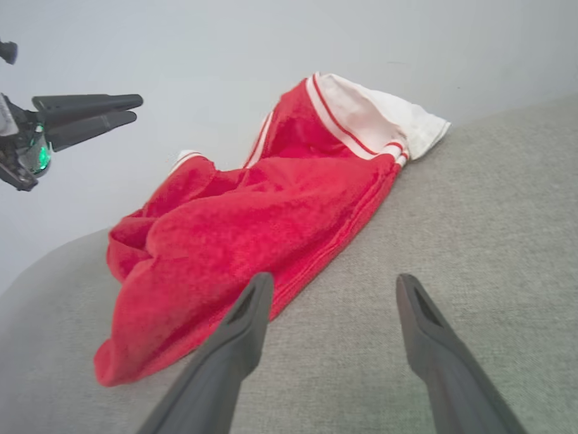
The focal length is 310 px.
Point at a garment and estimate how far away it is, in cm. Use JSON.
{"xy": [254, 216], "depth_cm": 21.2}
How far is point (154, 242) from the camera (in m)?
0.196
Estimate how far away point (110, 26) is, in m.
0.438
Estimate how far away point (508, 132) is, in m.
0.268
